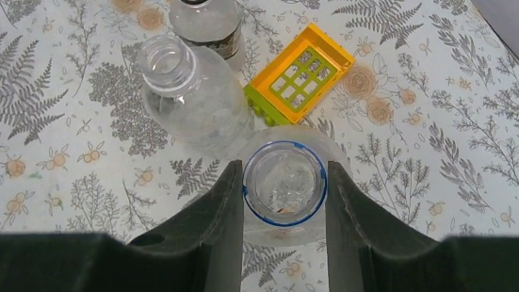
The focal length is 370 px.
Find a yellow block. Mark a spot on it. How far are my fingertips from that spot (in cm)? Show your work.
Where the fingertips would meet: at (288, 169), depth ≈ 14.9 cm
Yellow block: at (300, 73), depth ≈ 41.9 cm
Forward = object depth - fingertip depth = 41.9 - 14.9 = 27.0 cm
Right of the fingertips ≈ 1.0 cm
Down from the fingertips ≈ -7.4 cm
Distance = sqrt(forward^2 + right^2 + down^2) = sqrt(27.0^2 + 1.0^2 + (-7.4)^2) = 28.0 cm
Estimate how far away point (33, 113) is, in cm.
39.4
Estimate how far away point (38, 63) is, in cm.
40.8
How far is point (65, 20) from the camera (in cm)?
42.2
